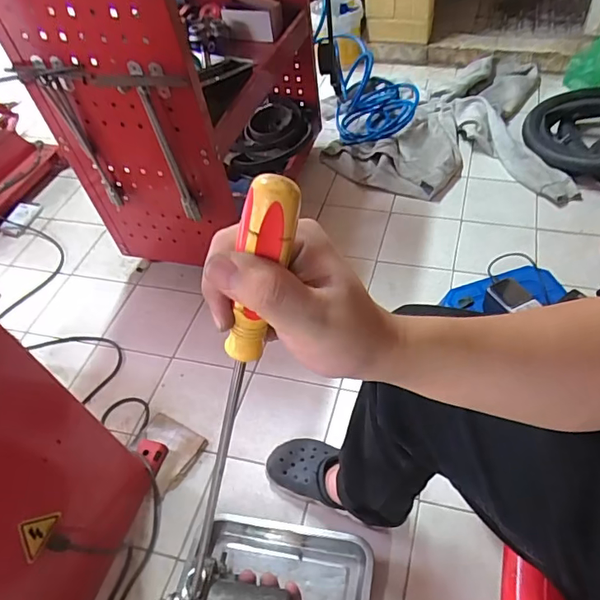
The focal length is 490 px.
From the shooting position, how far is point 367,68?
175.2cm

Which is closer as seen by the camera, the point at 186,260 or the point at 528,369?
the point at 528,369

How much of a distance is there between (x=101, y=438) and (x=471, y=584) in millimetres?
721

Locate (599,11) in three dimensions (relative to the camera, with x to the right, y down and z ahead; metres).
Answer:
(1.189, -1.137, 1.944)

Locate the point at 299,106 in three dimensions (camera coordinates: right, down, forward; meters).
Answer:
(0.003, -0.640, 1.691)

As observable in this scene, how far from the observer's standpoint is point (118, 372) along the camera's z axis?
1.172 m

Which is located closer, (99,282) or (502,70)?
(99,282)

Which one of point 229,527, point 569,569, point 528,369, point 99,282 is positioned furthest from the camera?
point 99,282

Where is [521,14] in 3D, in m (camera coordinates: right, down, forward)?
(1.064, -1.362, 2.378)

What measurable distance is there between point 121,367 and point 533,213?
1193 millimetres

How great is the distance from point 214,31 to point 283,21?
0.234m

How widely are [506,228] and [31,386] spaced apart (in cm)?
121.0

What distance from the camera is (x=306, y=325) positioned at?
21.7 cm

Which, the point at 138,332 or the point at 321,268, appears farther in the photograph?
the point at 138,332

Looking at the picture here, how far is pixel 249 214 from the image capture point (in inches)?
8.27

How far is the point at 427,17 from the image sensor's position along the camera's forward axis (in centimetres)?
206.9

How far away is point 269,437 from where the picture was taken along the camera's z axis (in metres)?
0.995

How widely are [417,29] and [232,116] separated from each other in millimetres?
1306

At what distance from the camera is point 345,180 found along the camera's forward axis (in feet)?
5.203

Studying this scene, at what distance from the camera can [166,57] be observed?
0.934 m

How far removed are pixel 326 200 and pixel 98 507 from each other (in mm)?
1021

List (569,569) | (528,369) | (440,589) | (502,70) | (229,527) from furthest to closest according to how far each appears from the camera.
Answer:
(502,70) → (229,527) → (440,589) → (569,569) → (528,369)

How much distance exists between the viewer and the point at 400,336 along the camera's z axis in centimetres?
26.2
